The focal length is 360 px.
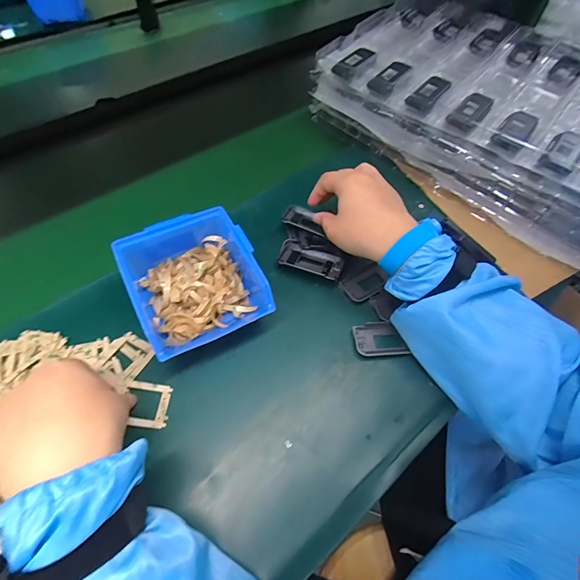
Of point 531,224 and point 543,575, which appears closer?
point 543,575

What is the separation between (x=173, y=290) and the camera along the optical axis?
1.244ft

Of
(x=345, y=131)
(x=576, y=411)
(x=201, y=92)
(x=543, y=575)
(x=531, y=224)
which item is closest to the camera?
(x=543, y=575)

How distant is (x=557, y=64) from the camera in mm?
493

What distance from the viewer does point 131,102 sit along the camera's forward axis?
0.881 meters

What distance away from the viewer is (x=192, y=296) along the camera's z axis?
0.379 metres

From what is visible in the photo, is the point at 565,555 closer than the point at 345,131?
Yes

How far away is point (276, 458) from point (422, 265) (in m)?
0.224

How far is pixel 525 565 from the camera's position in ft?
0.735

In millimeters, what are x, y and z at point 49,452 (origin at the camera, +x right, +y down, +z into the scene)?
(-144, 97, 213)

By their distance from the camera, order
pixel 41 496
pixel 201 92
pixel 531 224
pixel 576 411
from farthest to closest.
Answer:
pixel 201 92, pixel 531 224, pixel 576 411, pixel 41 496

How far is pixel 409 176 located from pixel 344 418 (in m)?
0.368

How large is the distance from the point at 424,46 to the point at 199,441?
664 millimetres

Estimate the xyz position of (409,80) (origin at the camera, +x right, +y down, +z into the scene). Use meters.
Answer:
(0.170, -0.298, 0.506)

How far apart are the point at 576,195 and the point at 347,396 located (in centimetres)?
34.4

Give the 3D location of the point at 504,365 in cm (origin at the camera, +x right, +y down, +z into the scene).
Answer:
(19.3, 6.8, 32.0)

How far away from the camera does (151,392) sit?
1.133 feet

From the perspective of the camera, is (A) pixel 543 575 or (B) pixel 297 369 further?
(B) pixel 297 369

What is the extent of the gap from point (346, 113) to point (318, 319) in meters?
0.337

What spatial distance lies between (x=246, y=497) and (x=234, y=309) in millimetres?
179

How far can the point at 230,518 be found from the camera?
299mm

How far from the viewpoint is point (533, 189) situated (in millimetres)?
426

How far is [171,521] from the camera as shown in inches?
9.53
